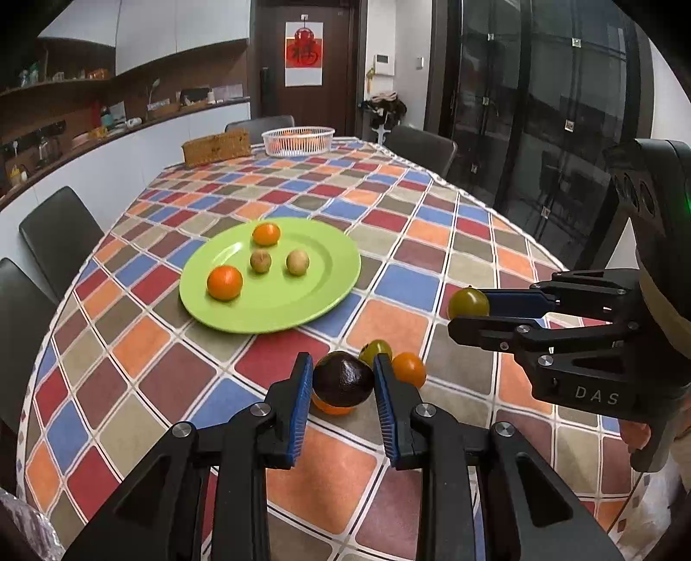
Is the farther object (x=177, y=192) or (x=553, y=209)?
(x=553, y=209)

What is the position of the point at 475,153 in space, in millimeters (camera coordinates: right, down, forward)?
(893, -945, 1452)

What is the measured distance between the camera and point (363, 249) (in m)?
0.361

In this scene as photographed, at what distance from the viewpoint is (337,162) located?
2.337 ft

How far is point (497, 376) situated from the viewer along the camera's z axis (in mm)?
213

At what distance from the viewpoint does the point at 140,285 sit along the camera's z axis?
0.297m

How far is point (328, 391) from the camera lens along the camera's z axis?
4.50 inches

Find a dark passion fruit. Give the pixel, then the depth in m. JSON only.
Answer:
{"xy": [343, 379], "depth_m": 0.114}

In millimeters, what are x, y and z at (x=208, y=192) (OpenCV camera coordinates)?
(-323, -243, 549)

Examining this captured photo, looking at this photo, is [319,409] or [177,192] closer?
[319,409]

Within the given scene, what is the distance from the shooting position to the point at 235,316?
24.4cm

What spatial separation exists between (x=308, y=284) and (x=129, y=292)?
0.261 meters

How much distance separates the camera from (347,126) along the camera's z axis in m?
2.139

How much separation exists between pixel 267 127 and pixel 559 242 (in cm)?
158.4

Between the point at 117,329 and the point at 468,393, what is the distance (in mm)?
389

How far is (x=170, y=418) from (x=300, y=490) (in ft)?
0.406

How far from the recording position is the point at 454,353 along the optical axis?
234 millimetres

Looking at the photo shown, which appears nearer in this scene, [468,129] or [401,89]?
[468,129]
